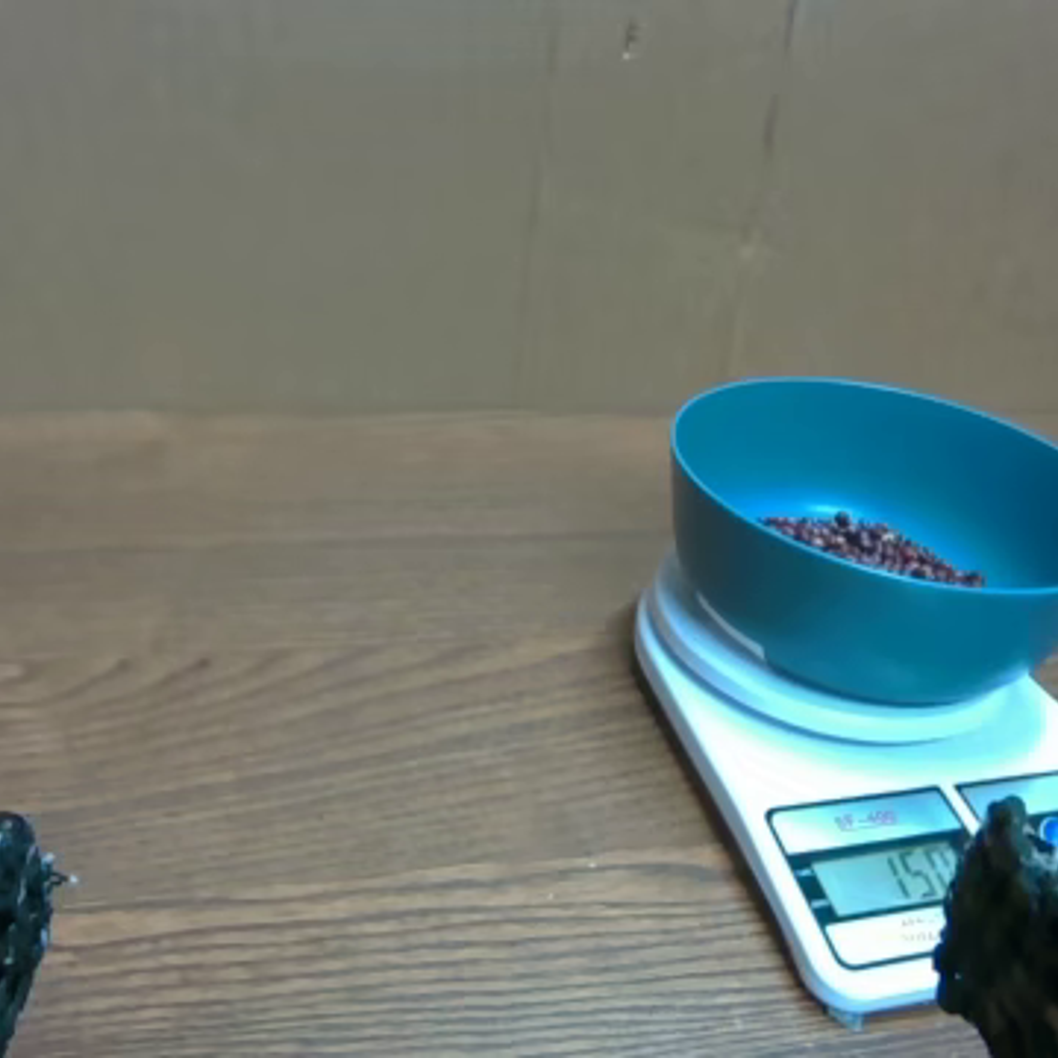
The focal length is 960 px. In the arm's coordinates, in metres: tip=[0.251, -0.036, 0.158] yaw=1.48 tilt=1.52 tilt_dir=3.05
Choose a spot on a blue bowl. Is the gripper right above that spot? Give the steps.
Blue bowl: pixel (794, 445)
Going straight down, the gripper lands: below the image
Error right in the image ≈ 0.135 m
Error up in the image ≈ 0.331 m
Image right, in the arm's axes = (cos(yaw), sin(yaw)) = (cos(1.48), sin(1.48)) = (0.091, 0.996)
Image up, in the arm's axes = (-sin(yaw), cos(yaw)) = (-0.996, 0.091)
Move = error right × image right + error up × image up = 0.135 × (0.091, 0.996) + 0.331 × (-0.996, 0.091) = (-0.317, 0.165) m
New position = tip + move = (0.251, -0.036) + (-0.317, 0.165) = (-0.066, 0.129) m
Length of the move = √((-0.317)² + 0.165²) = 0.357 m
Lined up (within 0.02 m)? 0.357 ≥ 0.02, so no
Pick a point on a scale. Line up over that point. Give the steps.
Scale: pixel (853, 789)
Going straight down, the gripper lands: below the image
Error right in the image ≈ 0.128 m
Error up in the image ≈ 0.171 m
Image right, in the arm's axes = (cos(yaw), sin(yaw)) = (cos(1.48), sin(1.48)) = (0.091, 0.996)
Image up, in the arm's axes = (-sin(yaw), cos(yaw)) = (-0.996, 0.091)
Move = error right × image right + error up × image up = 0.128 × (0.091, 0.996) + 0.171 × (-0.996, 0.091) = (-0.159, 0.143) m
New position = tip + move = (0.251, -0.036) + (-0.159, 0.143) = (0.092, 0.107) m
Length of the move = √((-0.159)² + 0.143²) = 0.214 m
Lined up before moving (within 0.02 m)? 0.214 ≥ 0.02, so no
